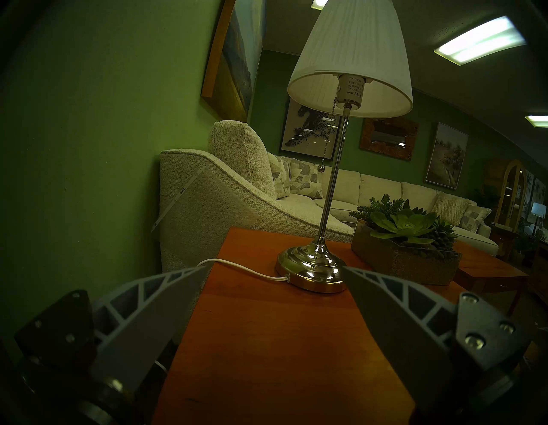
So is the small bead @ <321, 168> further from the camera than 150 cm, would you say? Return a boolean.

True

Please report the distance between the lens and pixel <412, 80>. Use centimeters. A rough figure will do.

258 cm

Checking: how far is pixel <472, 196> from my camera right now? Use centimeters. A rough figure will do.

316 cm

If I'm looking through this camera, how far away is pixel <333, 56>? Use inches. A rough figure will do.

11 in

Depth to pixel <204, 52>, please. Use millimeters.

799 mm

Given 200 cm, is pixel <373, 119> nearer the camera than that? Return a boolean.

False

